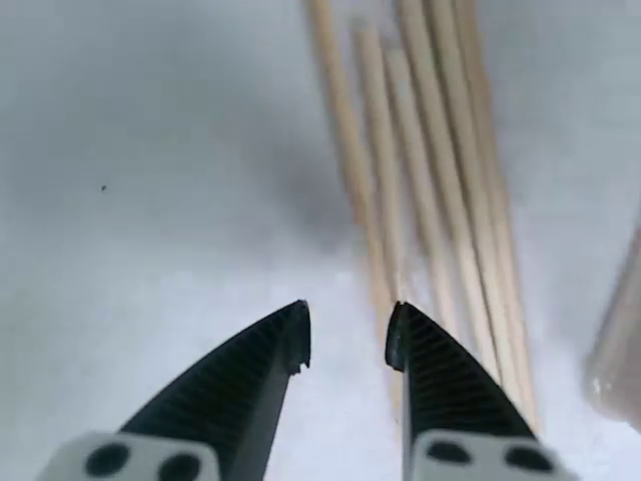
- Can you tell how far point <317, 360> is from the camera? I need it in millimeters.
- Roughly 155 millimeters.
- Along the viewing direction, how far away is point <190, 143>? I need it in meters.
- Roughly 0.13 meters.
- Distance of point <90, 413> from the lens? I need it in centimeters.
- Roughly 15 centimeters.
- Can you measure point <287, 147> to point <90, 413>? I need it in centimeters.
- Roughly 11 centimeters.
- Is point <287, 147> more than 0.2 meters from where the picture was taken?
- No.
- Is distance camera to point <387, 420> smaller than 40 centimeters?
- Yes.
